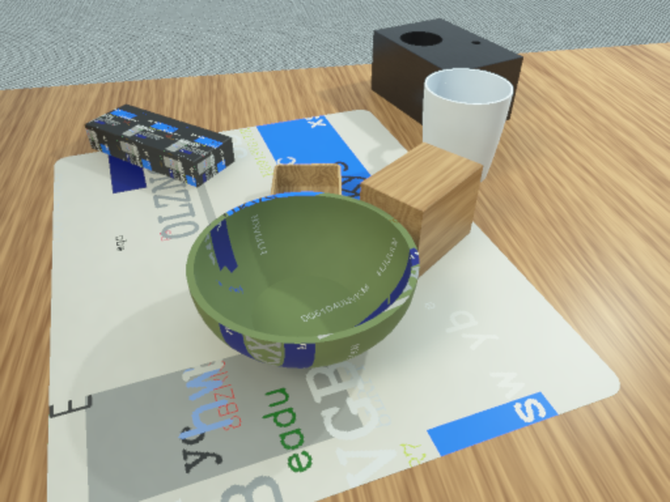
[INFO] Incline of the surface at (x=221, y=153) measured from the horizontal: 89°
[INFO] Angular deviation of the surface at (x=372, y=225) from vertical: 9°
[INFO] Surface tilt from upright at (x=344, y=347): 7°
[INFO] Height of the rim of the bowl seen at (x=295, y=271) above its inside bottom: 5cm
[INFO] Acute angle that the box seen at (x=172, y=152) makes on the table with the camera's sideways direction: 31°
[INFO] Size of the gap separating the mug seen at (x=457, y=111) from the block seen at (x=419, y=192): 4cm
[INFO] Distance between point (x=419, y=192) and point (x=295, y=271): 10cm
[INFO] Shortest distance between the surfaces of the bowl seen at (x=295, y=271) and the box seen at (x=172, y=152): 12cm
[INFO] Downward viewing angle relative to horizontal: 40°
